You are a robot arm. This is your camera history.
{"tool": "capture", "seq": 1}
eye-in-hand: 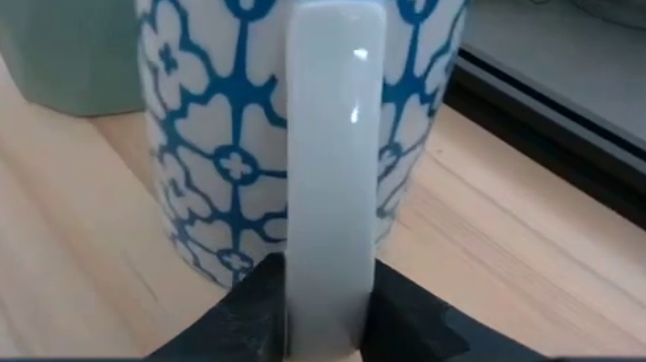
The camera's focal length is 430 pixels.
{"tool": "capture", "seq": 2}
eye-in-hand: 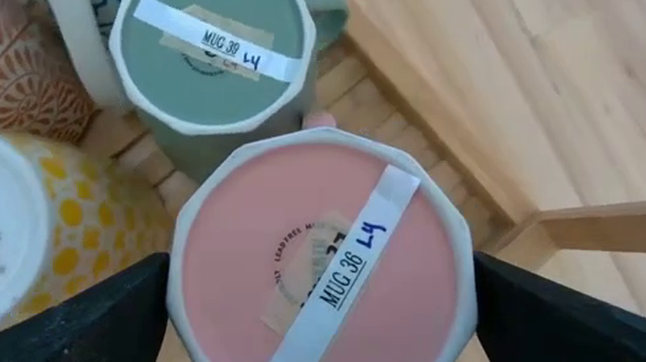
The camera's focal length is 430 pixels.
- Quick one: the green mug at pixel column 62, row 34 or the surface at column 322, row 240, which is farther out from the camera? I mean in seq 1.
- The green mug at pixel column 62, row 34.
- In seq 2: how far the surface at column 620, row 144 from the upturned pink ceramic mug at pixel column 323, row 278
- Approximately 24.4cm.
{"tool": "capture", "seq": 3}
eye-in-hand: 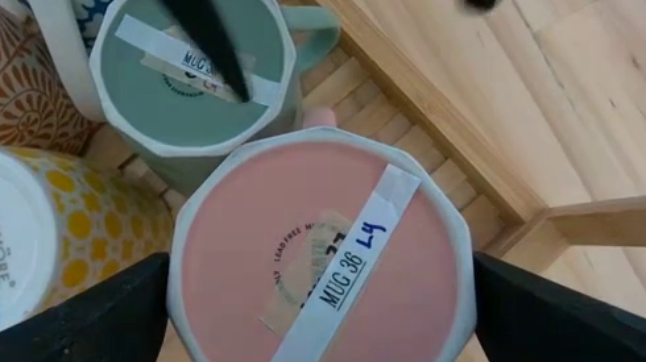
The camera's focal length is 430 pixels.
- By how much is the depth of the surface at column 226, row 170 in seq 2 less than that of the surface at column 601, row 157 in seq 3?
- 15.6cm.
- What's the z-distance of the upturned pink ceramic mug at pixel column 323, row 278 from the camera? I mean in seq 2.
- Approximately 10.2cm.
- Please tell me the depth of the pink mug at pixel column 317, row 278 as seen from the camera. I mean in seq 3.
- Approximately 9.9cm.
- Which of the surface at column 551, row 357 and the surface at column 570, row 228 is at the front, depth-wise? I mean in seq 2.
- The surface at column 551, row 357.
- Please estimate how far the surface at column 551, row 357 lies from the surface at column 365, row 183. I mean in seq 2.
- Approximately 5.2cm.
